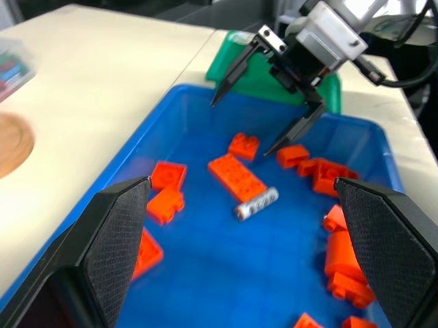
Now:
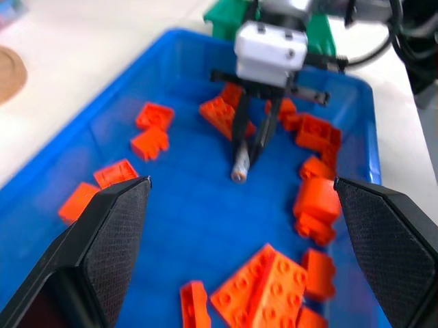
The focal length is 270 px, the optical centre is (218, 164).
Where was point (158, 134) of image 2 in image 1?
[172, 193]
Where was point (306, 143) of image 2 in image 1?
[324, 190]
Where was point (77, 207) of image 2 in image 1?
hidden
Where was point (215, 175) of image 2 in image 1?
[235, 234]
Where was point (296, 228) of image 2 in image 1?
[330, 289]
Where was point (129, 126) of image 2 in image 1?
hidden
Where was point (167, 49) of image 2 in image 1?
[174, 106]
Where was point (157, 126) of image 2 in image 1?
[171, 185]
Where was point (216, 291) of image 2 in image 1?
out of view
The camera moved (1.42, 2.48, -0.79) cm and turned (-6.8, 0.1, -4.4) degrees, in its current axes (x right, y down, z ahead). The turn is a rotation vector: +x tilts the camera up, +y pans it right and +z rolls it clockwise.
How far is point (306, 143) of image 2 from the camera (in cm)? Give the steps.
Same point in image 1: (324, 190)
Lens distortion: small
Corrected for the turn = (324, 190) rotated by (6.8, -0.1, 4.4) degrees = (322, 166)
Parallax in y = 166 − 143 = 23 px
Pixels from centre = 166 − 164 = 2 px
Depth = (focal length × move down − pixels from centre × move ahead) ÷ parallax = (270 × 2.48 − 2 × (-0.79)) ÷ 23 = (669.6 − (-1.58)) ÷ 23 = 671.18 ÷ 23 = 29.2 cm
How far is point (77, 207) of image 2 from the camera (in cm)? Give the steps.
Same point in image 1: hidden, so can't triangulate
Estimated depth ≈ 20.2 cm
